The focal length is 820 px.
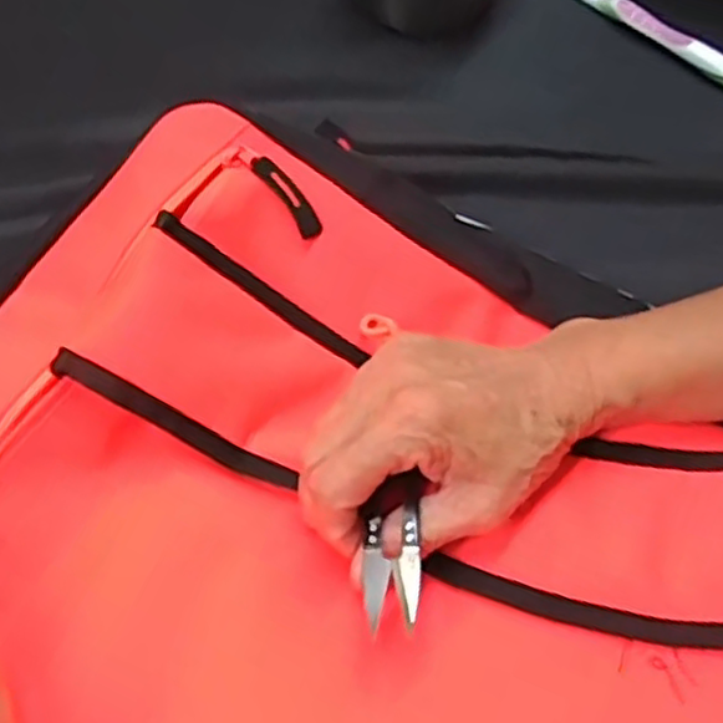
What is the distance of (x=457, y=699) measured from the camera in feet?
1.106

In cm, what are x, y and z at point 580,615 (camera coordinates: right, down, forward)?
(8.8, 10.1, 34.2)

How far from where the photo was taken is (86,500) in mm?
356

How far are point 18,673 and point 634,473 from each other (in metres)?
0.263

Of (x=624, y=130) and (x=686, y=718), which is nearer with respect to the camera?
(x=686, y=718)

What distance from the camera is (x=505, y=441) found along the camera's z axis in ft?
1.085

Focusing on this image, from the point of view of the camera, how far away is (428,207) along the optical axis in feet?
1.369

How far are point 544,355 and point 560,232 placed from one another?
13.3 centimetres

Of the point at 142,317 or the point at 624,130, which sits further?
the point at 624,130

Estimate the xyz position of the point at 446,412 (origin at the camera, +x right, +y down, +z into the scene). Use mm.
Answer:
(32, 19, 319)

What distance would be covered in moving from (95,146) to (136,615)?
27.5cm

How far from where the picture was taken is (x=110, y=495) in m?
0.358

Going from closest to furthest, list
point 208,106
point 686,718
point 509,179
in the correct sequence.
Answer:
point 686,718, point 208,106, point 509,179

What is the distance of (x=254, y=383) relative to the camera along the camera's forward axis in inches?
14.47

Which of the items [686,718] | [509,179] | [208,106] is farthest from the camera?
[509,179]

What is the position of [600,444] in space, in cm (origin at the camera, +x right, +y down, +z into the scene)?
(10.5, 3.6, 37.0)

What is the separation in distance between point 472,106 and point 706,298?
199 millimetres

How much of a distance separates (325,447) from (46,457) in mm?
124

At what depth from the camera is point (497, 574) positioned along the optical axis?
1.150ft

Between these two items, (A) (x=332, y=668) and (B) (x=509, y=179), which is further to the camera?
(B) (x=509, y=179)

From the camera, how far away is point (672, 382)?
0.340m

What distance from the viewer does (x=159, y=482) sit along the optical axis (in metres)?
0.361

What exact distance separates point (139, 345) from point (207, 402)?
3.8 cm
